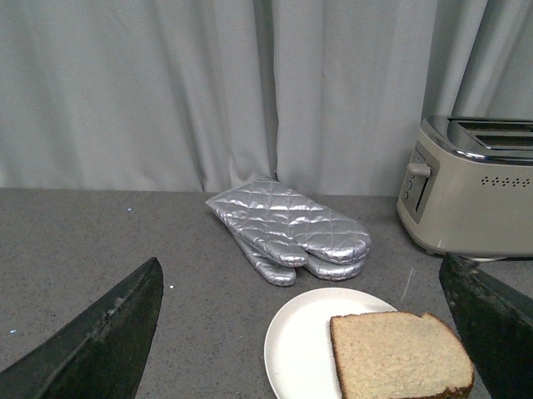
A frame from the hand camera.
**If someone blew on the bread @ <399, 358> from the side facing away from the middle of the photo, which way would it drift in the image, right or left?**
left

**From the camera's view, to sweep the bread @ <399, 358> away from the gripper, do you sweep to the right?**
yes

